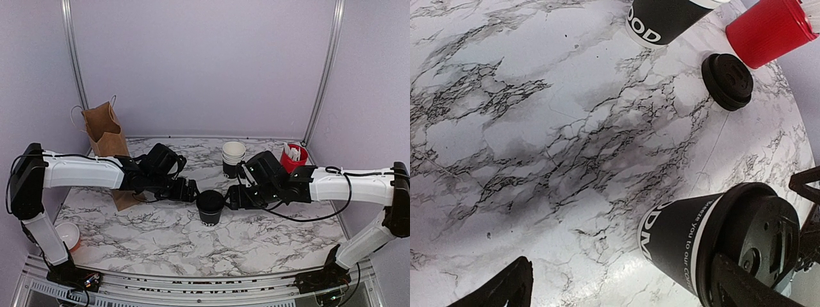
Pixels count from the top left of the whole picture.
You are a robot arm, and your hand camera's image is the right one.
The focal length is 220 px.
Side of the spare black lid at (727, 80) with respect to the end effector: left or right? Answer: The spare black lid at (727, 80)? right.
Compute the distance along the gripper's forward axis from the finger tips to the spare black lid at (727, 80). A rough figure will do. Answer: I'd say 21 centimeters.
